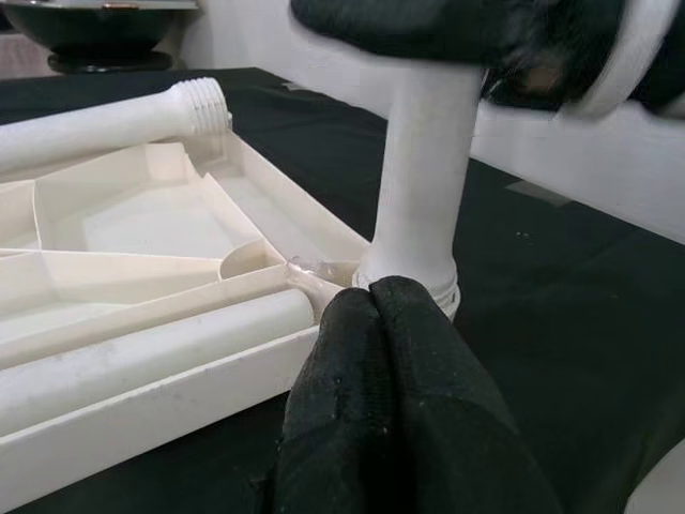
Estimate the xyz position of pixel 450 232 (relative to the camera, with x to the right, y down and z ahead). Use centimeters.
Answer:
(4.7, -1.4, 20.1)

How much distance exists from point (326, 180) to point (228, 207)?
0.14m

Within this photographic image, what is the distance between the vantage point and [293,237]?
326 millimetres

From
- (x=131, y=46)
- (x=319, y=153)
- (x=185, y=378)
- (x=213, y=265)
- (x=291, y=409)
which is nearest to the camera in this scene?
(x=291, y=409)

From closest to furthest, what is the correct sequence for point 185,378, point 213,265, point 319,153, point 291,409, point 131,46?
point 291,409 < point 185,378 < point 213,265 < point 319,153 < point 131,46

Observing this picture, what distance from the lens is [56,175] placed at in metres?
0.31

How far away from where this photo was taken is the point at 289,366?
199 millimetres

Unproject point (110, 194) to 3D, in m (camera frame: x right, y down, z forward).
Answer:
(-0.186, -0.055, 0.342)

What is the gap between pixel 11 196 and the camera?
0.945 ft

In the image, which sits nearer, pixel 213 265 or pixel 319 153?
pixel 213 265

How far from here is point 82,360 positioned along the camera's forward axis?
17.6 cm

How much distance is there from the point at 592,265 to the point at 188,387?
0.32 meters

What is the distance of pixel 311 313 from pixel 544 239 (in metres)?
0.25

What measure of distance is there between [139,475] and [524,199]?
0.40 metres

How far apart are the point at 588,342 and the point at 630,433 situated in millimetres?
63

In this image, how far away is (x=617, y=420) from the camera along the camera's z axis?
22.8 cm

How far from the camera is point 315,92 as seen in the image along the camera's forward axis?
2.402 ft

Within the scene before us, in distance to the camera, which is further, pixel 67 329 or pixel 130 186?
pixel 130 186

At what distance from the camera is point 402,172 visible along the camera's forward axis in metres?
0.19

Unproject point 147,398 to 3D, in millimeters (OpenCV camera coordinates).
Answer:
(-76, 51, 165)

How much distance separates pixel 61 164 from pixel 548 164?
44.3 centimetres

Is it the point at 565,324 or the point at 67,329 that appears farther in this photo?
the point at 565,324

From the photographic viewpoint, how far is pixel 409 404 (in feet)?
0.20
